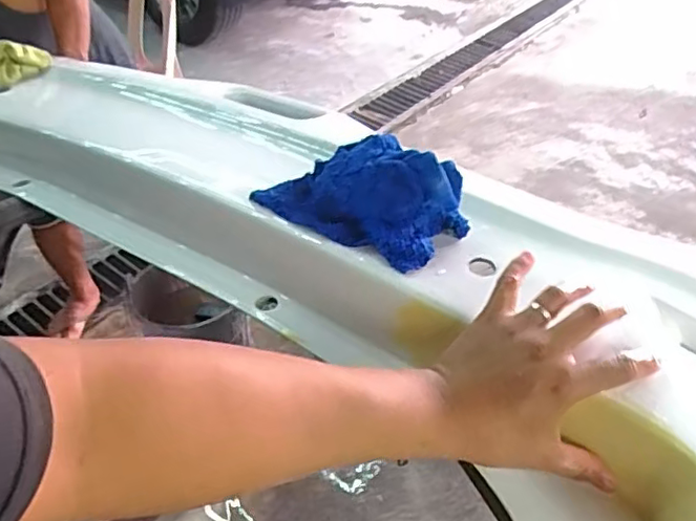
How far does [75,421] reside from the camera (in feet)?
0.990

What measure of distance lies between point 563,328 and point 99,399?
11.85 inches

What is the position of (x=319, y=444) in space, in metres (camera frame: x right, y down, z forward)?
(-0.016, 0.107, 0.364)

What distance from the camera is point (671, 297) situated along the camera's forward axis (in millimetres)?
531

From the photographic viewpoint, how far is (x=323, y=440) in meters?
0.366

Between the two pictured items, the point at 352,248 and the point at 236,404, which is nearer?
the point at 236,404

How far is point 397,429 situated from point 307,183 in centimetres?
27.5

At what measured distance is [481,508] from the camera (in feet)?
4.844

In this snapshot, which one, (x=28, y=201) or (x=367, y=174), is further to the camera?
(x=28, y=201)

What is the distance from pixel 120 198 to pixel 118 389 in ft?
1.653

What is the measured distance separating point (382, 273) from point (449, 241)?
3.06 inches

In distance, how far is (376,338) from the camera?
0.545 meters

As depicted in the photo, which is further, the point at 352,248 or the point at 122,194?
the point at 122,194

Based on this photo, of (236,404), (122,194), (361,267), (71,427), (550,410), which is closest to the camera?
(71,427)

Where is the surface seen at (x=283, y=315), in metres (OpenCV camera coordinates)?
(-0.059, 0.050, 0.582)

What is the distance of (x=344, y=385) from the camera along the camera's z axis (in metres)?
0.396

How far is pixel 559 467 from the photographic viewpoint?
44.4 cm

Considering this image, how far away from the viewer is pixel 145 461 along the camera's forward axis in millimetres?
315

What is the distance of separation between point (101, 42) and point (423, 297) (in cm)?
144.4

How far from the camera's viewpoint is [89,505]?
1.034 feet

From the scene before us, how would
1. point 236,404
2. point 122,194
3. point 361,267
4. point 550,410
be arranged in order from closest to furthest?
point 236,404 < point 550,410 < point 361,267 < point 122,194

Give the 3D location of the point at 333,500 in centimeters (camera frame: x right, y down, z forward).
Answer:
(-3.5, 57.6, 150.3)

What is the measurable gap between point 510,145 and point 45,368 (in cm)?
275.0
